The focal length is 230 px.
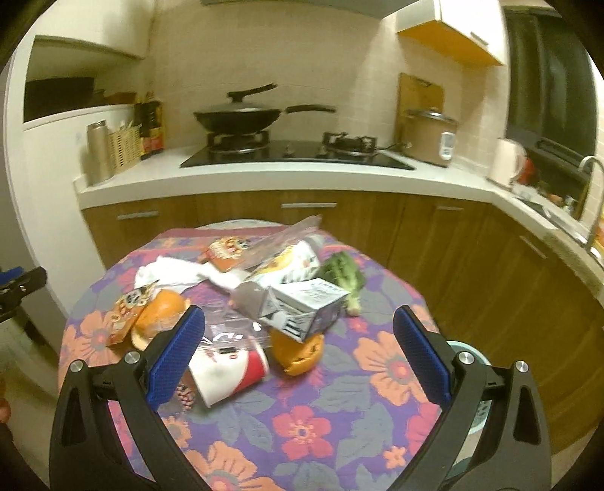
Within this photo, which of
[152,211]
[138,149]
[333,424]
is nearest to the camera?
[333,424]

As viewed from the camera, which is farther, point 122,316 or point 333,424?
point 122,316

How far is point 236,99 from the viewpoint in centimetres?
67.8

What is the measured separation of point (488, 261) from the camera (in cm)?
73.0

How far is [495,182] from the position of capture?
0.78 meters

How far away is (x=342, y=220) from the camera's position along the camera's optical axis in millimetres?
645

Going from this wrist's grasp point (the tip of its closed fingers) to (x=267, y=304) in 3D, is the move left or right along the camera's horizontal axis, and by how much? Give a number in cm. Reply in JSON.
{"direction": "left", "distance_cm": 3.4}

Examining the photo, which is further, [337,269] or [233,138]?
[233,138]

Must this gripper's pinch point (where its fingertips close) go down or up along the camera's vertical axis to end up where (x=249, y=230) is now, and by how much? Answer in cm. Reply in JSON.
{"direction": "up", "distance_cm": 6.9}

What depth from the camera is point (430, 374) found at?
6.8 centimetres

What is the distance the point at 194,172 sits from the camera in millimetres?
514

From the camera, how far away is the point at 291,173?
0.54 meters

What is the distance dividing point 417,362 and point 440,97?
57.33 inches

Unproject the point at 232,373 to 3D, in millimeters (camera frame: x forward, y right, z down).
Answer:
(188, -65, 120)

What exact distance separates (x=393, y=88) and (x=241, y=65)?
2.496 ft

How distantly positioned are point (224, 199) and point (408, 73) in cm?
115.4

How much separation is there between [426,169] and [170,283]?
2.780 feet

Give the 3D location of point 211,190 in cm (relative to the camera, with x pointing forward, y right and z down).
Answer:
(52.7, -21.9, -13.3)

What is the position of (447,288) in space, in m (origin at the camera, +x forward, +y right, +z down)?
(0.949, 0.704, 0.206)

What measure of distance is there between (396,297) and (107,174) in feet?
2.58

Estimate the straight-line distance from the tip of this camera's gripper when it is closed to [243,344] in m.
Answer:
0.12

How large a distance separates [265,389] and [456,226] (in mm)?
851

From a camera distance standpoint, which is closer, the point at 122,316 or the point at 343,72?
the point at 122,316

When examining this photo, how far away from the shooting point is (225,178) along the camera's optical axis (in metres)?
0.52

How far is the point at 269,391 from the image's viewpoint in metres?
0.22

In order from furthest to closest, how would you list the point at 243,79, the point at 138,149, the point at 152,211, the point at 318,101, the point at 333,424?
1. the point at 318,101
2. the point at 243,79
3. the point at 138,149
4. the point at 152,211
5. the point at 333,424

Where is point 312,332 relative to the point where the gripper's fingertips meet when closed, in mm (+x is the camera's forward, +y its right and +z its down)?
(83, 9, 47)
